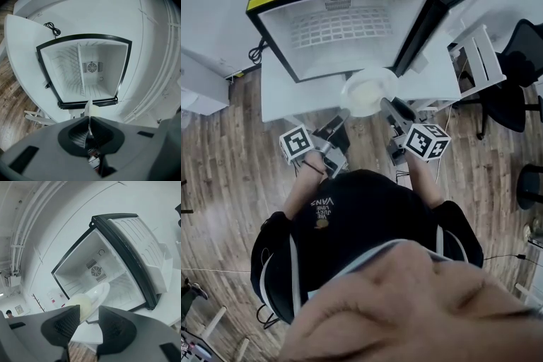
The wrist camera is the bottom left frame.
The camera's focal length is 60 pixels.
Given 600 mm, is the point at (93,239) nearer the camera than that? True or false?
true
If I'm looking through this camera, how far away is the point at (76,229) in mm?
1019 mm
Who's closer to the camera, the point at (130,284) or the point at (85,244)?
the point at (85,244)
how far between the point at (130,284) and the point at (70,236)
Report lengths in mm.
1177 mm
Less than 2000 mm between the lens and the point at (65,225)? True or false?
true
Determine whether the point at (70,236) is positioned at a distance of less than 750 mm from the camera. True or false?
false
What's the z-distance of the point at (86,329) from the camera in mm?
377 mm
